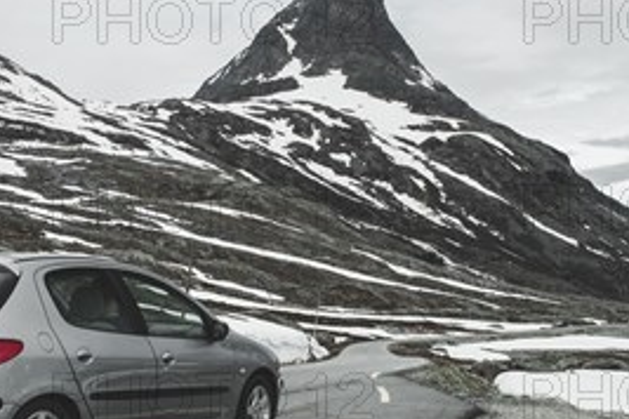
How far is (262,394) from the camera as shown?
10338mm

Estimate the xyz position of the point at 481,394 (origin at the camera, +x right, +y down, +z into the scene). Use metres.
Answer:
(4.14, 4.62, 20.03)

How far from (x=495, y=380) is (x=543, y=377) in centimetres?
281

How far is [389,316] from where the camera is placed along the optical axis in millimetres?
77137

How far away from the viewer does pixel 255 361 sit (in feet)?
33.3

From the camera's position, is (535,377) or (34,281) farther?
(535,377)

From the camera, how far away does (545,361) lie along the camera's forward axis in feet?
125

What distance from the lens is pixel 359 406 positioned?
1532 centimetres

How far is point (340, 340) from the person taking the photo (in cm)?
5187

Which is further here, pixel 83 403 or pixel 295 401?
pixel 295 401

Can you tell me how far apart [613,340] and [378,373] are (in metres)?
44.9

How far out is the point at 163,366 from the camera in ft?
27.8

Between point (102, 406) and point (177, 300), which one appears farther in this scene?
point (177, 300)

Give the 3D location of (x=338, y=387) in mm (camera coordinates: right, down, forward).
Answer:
(556, 4256, 19086)

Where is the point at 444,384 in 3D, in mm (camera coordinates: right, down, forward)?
(3372, 4612, 21051)

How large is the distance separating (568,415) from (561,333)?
205 feet

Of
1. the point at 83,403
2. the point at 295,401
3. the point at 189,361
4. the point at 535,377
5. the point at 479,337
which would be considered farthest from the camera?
the point at 479,337

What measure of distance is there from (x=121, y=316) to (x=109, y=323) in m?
0.25

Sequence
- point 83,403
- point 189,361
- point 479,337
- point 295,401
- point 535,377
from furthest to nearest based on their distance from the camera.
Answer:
1. point 479,337
2. point 535,377
3. point 295,401
4. point 189,361
5. point 83,403

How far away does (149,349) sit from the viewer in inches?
328

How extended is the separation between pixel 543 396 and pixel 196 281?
5062cm

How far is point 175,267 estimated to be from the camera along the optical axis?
69.9 meters

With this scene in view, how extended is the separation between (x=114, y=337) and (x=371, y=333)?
5505 centimetres
